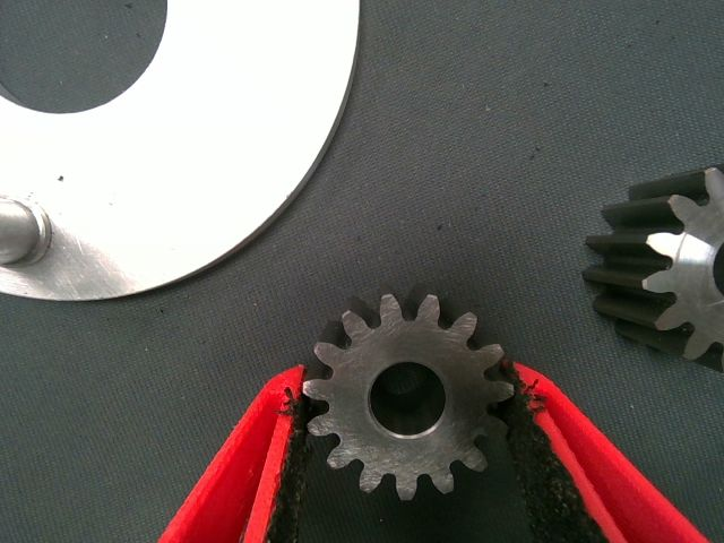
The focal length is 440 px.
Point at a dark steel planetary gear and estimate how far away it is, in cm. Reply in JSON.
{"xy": [408, 393], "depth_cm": 9.7}
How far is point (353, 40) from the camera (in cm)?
9.6
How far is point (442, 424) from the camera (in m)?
0.084
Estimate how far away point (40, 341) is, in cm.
10.7
